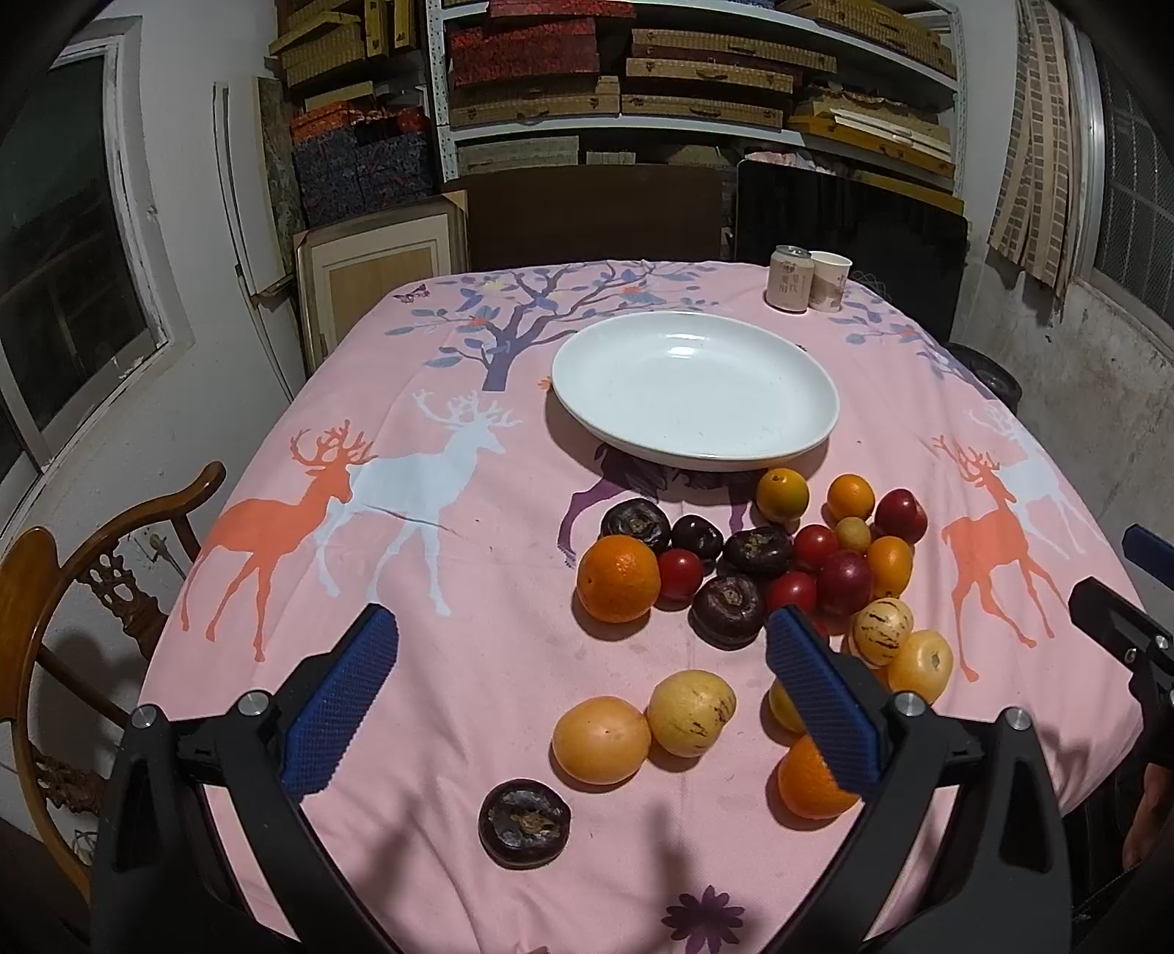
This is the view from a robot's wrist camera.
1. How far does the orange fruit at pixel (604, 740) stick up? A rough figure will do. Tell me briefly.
Its top is 3 cm up.
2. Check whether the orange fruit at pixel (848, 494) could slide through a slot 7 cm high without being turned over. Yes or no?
Yes
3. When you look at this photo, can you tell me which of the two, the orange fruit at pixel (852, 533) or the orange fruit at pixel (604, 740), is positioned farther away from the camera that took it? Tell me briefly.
The orange fruit at pixel (852, 533) lies farther out.
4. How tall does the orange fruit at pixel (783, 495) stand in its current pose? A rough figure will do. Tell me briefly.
Its top is 4 cm up.
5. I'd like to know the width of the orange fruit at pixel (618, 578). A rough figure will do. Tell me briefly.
4 cm or so.
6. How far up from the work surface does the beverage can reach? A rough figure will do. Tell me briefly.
Its top is 10 cm up.
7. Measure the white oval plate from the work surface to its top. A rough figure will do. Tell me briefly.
Its top is 4 cm up.
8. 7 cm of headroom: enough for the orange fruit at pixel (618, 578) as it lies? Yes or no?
Yes
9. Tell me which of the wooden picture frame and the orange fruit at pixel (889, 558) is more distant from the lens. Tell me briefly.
I'd go with the wooden picture frame.
